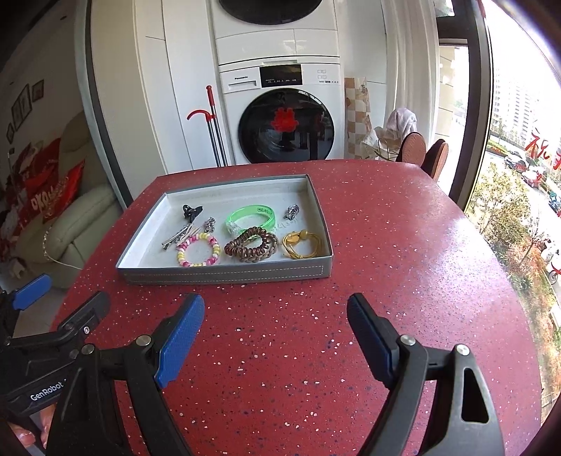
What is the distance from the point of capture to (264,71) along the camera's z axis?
79.2 centimetres

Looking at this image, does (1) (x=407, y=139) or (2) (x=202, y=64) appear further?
(2) (x=202, y=64)

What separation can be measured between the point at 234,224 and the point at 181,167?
3.003 feet

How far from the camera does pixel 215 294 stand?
24.8cm

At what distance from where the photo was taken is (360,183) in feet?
1.369

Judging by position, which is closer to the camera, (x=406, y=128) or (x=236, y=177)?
(x=236, y=177)

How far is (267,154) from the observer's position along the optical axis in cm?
110.0

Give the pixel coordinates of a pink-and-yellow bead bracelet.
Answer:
(198, 250)

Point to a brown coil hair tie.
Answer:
(251, 245)

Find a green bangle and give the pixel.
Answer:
(251, 218)

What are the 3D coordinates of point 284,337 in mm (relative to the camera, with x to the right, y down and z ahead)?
(9, 98, 200)

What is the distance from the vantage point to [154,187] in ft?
1.721

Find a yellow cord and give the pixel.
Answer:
[302, 242]

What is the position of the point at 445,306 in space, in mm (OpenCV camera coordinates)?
(206, 81, 190)

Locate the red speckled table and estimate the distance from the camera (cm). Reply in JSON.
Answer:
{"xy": [403, 281], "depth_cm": 23.0}

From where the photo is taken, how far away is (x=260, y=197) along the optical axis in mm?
398

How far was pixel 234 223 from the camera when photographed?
1.032 ft

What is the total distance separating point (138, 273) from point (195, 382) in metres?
0.162

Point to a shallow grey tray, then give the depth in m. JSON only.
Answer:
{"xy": [224, 274], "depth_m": 0.241}

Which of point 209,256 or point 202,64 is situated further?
point 202,64

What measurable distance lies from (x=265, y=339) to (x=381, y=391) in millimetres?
126

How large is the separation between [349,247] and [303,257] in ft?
0.228

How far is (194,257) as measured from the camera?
0.292m
